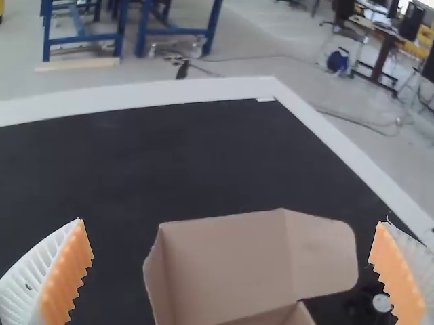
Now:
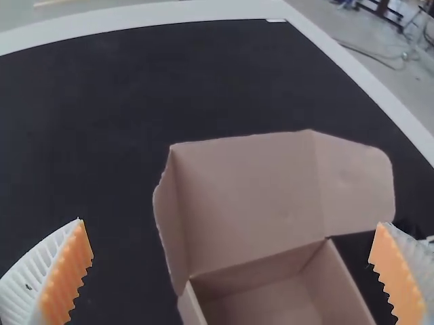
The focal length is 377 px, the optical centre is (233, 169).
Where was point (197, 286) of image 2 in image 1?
out of view
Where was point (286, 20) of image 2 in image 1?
[275, 99]
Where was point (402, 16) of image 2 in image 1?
[396, 80]
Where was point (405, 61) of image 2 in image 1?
[399, 126]
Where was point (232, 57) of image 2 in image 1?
[222, 139]
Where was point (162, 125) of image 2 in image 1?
[157, 203]
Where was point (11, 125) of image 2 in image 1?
[21, 194]
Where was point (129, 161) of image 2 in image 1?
[127, 234]
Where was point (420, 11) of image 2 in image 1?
[415, 72]
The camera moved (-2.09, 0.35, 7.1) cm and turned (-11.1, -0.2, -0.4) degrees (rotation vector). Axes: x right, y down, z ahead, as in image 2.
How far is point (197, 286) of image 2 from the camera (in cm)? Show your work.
In image 1: out of view, so can't triangulate
Depth ≈ 37.3 cm
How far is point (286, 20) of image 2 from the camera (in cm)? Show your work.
In image 1: (275, 99)
Lens distortion: too large to triangulate
Depth ≈ 104.7 cm
